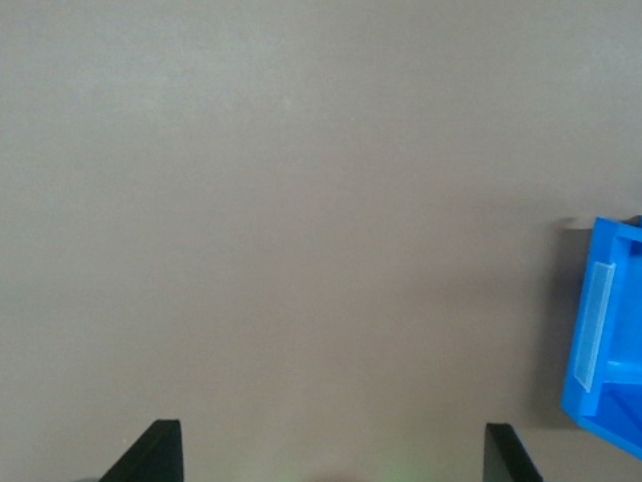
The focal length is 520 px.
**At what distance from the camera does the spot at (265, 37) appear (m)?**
roughly 0.589 metres

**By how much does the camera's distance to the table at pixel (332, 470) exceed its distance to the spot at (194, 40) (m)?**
roughly 0.103 metres

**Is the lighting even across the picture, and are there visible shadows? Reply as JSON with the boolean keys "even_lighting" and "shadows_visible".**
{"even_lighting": false, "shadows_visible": true}

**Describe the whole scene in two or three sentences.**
A plain, greyish-beige surface fills most of the view and is largely empty. Part of a blue plastic container with a strip of tape on it comes in from one side, casting a shadow. Two dark gripper fingertips poke in along the edge of the frame.

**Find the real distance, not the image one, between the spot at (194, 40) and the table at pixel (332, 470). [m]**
roughly 0.575 metres

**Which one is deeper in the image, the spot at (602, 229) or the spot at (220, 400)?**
the spot at (220, 400)

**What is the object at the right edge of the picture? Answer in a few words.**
A blue plastic bin or tray

